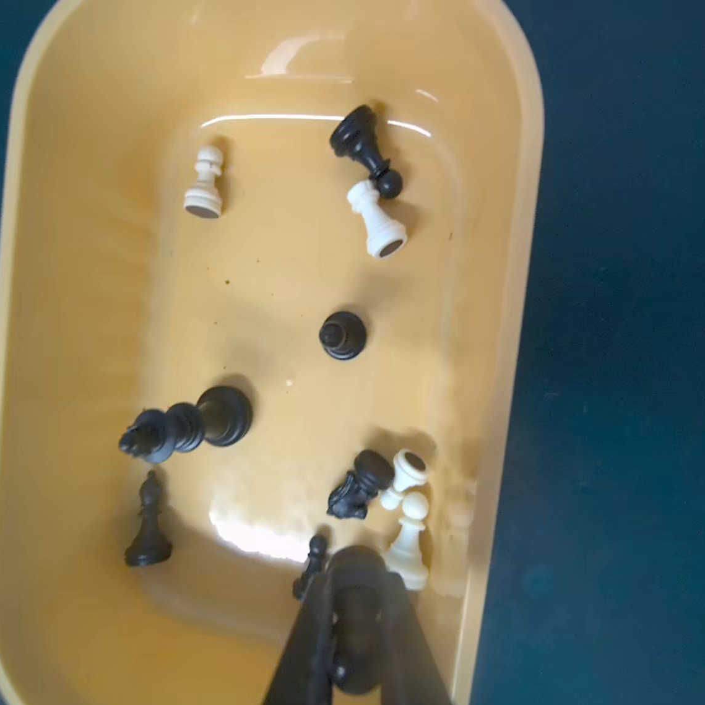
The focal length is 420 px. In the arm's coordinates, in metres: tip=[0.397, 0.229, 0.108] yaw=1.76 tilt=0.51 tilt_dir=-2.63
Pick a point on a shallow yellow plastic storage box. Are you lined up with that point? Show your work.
Shallow yellow plastic storage box: at (49, 320)
Spot straight below the gripper: (343, 603)
Gap right in the image ≈ -0.116 m
Gap up in the image ≈ 0.066 m
Image right, in the arm's axes = (cos(yaw), sin(yaw)) = (cos(1.76), sin(1.76)) = (-0.188, 0.982)
Image up, in the arm's axes = (-sin(yaw), cos(yaw)) = (-0.982, -0.188)
Move = gap right × image right + gap up × image up = -0.116 × (-0.188, 0.982) + 0.066 × (-0.982, -0.188) = (-0.043, -0.126) m
Goal = tip + move = (0.397, 0.229) + (-0.043, -0.126) = (0.354, 0.103) m
Distance to move = √((-0.043)² + (-0.126)²) = 0.133 m
Lined up (within 0.02 m)? 0.133 ≥ 0.02, so no
